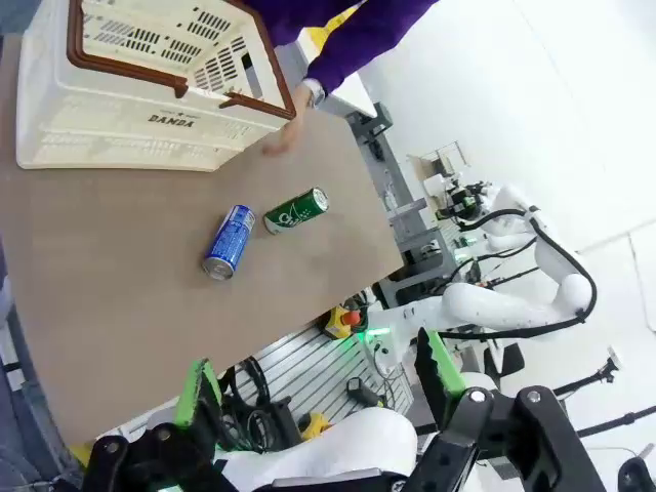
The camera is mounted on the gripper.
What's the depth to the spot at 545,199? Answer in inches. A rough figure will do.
154 inches.
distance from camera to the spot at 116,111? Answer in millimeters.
356 millimeters.
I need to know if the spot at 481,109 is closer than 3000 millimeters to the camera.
No.
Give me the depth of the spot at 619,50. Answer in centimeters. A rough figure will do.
295 centimeters.
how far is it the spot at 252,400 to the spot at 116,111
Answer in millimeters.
617 millimeters.
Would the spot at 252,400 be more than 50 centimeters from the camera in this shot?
Yes.
